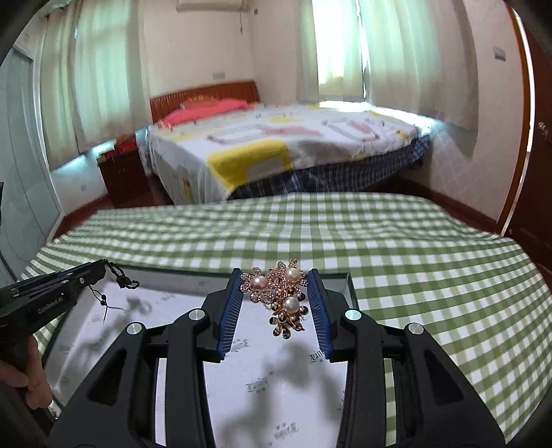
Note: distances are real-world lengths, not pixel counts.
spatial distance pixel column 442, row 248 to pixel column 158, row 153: 1.438 m
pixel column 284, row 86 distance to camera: 2.031 m
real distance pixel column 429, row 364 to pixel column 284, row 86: 2.529 m
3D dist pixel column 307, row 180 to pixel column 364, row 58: 1.418 m
